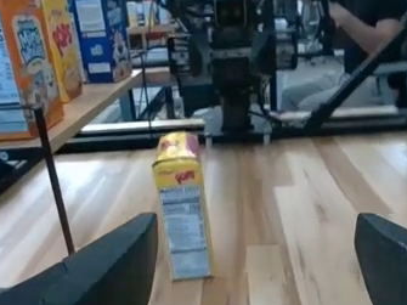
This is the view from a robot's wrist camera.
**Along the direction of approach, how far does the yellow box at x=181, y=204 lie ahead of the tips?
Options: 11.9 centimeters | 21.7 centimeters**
21.7 centimeters

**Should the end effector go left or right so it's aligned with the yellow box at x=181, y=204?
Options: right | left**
left

